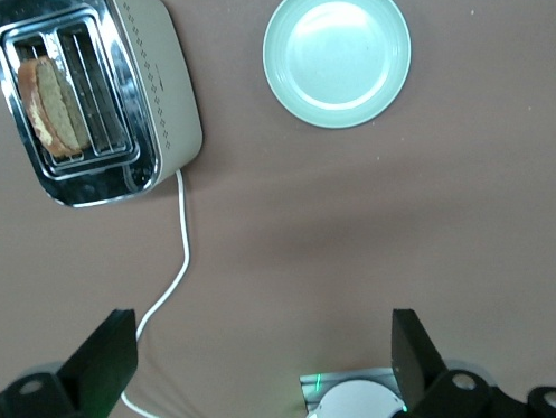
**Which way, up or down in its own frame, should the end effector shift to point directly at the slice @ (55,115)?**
up

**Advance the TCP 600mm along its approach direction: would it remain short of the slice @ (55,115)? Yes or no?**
No

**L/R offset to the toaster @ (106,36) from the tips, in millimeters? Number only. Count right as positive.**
-183

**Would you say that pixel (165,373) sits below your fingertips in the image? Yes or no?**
Yes

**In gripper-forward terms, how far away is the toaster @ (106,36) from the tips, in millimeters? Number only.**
297

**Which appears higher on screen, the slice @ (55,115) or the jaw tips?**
The slice @ (55,115)

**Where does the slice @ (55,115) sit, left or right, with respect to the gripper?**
left

